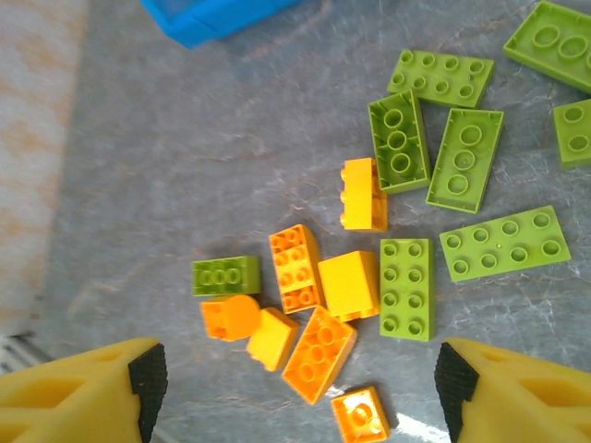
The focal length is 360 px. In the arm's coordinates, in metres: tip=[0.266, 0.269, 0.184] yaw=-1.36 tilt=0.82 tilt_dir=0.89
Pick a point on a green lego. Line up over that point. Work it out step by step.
Green lego: at (406, 286)
Going straight down, the gripper lands at: (446, 304)
Error right in the picture ≈ -0.019 m
Error up in the picture ≈ 0.012 m
Picture right, in the arm's axes = (cos(yaw), sin(yaw)) = (cos(-1.36), sin(-1.36)) = (0.209, -0.978)
Picture up, in the arm's axes = (-sin(yaw), cos(yaw)) = (0.978, 0.209)
Move = error right · picture right + error up · picture up = -0.019 · (0.209, -0.978) + 0.012 · (0.978, 0.209) = (0.008, 0.021) m
Target = tip + move = (0.266, 0.269) + (0.008, 0.021) = (0.274, 0.290) m
Length of the move = √(0.008² + 0.021²) = 0.022 m
Lined up to begin with (within 0.02 m)? 0.022 ≥ 0.02, so no
